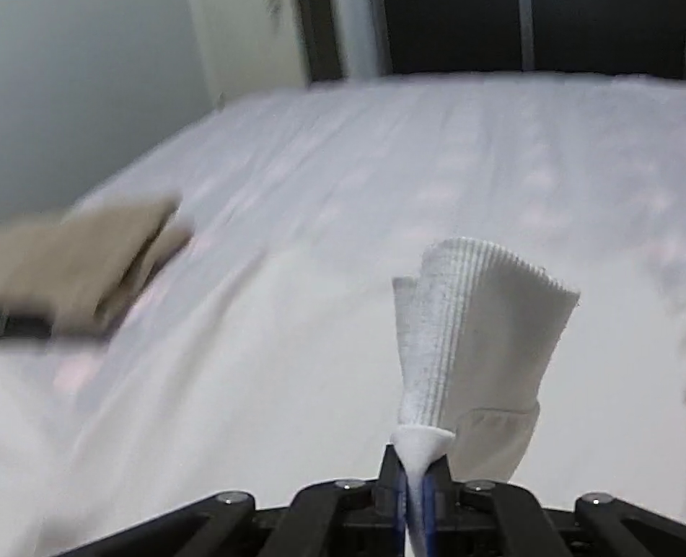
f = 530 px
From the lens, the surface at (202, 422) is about 0.50m away.
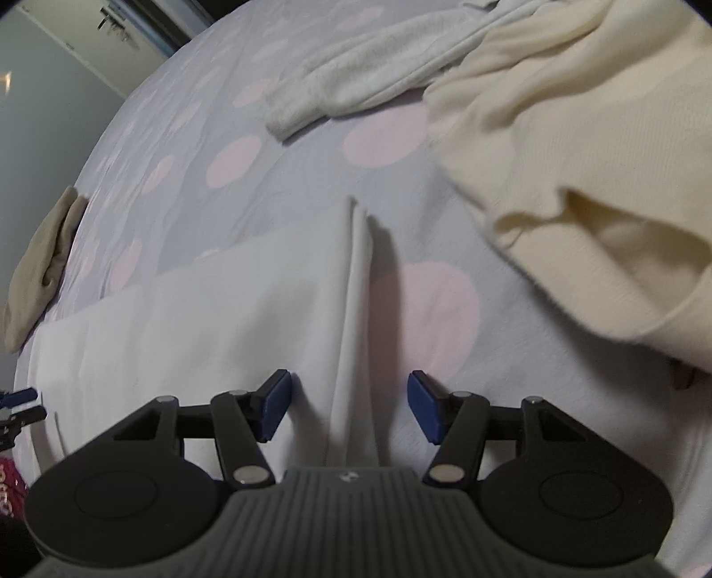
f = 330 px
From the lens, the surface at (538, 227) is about 0.10m away.
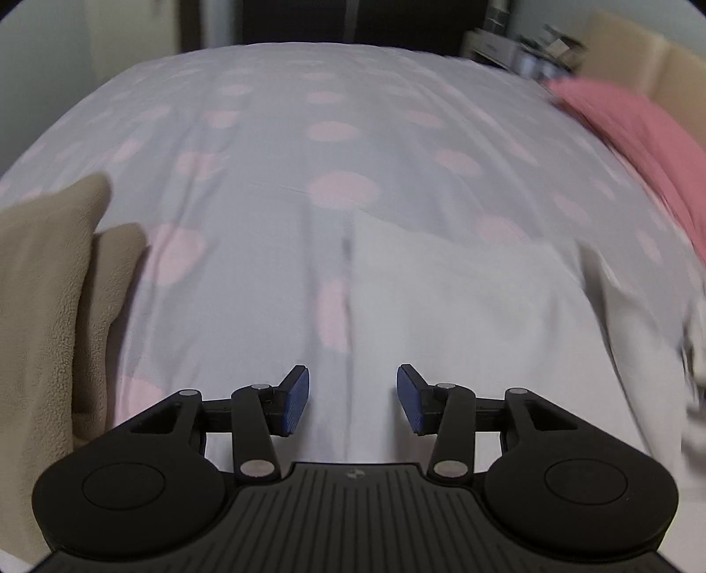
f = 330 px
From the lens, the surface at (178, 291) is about 0.23m away.
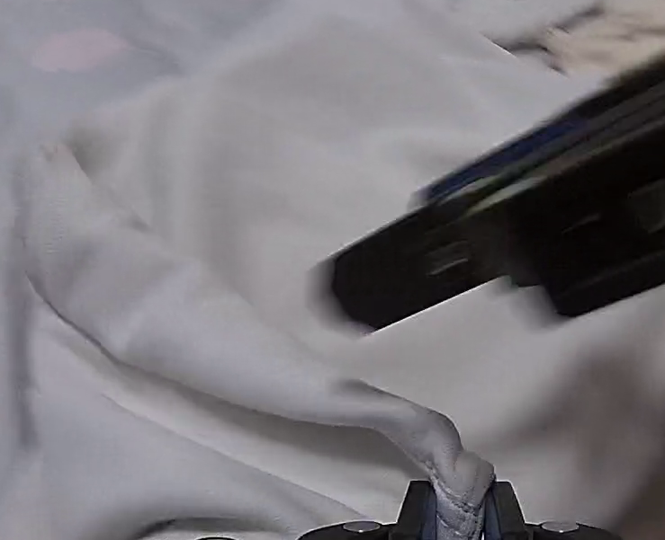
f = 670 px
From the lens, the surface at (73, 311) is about 0.25m away.
